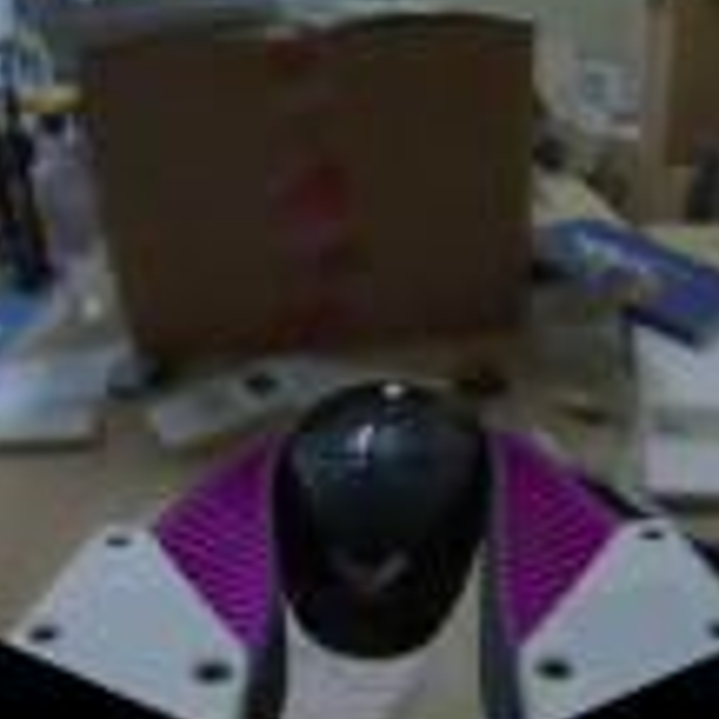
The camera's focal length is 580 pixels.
Prompt: Which has the lower depth value, the point at <169, 342> or the point at <56, 109>?
Response: the point at <169, 342>

Prompt: The point at <515, 336> is how far from the camera (cm)?
Response: 59.4 centimetres

Prompt: How far does the camera sit from the point at <362, 163> (cm)?
Response: 49.3 centimetres

Prompt: From the camera, how far is the point at <29, 469> (cm)?
Response: 45.0 centimetres

Prompt: Depth estimate for the point at <9, 476>, please. [cm]
Response: 44.0 centimetres

Prompt: What's the distance to the point at <176, 49> from the camera position (cm)?
Response: 43.0 centimetres

